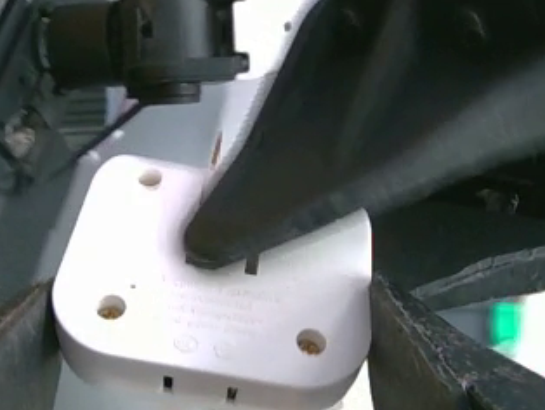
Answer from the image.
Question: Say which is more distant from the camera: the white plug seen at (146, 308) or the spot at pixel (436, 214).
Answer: spot at pixel (436, 214)

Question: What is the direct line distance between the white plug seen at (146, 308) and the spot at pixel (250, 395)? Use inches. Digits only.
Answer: 1.0

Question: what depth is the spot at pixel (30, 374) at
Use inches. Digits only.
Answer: 4.8

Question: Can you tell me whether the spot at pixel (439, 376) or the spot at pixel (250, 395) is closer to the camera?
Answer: spot at pixel (439, 376)

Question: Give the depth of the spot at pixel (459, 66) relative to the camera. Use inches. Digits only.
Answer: 6.0

